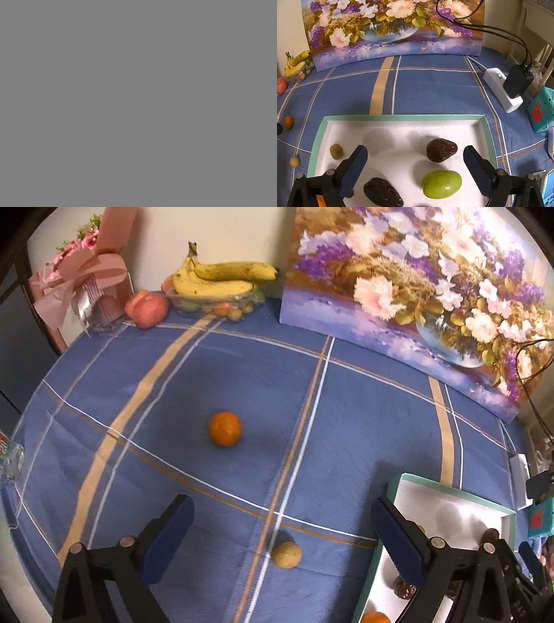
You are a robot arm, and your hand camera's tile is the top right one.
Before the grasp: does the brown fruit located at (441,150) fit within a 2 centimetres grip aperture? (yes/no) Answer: No.
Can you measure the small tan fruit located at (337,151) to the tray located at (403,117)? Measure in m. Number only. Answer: 0.12
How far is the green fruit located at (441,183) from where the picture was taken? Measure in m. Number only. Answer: 0.12
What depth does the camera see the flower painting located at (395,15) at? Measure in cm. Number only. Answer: 25
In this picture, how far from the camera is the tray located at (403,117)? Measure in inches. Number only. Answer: 7
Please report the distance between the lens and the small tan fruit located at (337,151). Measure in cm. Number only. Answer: 16
